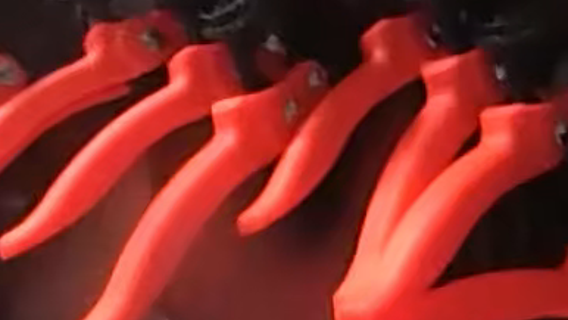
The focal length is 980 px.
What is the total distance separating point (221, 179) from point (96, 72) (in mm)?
69

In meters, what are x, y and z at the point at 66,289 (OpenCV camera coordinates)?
(-0.080, 0.047, 0.364)

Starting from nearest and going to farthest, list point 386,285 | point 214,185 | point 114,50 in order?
point 386,285
point 214,185
point 114,50

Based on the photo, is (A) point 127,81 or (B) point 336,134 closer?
(B) point 336,134

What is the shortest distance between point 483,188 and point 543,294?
0.126 ft

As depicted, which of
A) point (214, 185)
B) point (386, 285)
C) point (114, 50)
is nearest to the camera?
point (386, 285)

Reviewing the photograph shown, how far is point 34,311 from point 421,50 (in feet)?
0.557

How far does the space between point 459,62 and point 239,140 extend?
0.264 feet

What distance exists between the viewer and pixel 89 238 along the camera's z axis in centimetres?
36.7

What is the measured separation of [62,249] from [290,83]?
10.6 centimetres

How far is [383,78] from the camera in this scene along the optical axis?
347mm

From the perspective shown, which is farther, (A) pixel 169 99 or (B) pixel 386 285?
(A) pixel 169 99

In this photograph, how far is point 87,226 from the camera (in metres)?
0.367

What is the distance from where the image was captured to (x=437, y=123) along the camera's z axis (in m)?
0.330

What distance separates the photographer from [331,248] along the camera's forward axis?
35.6cm

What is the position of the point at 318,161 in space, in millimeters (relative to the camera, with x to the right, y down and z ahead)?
(12, 0, 328)

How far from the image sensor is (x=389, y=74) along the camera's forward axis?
1.145ft

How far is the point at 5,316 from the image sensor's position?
35.8 centimetres

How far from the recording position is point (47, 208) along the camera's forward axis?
1.072ft

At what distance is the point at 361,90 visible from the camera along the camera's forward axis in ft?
1.118

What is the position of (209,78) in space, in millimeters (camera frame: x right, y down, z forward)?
(-27, -29, 350)

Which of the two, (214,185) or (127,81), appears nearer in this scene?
(214,185)

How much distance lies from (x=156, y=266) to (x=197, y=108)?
2.38 inches
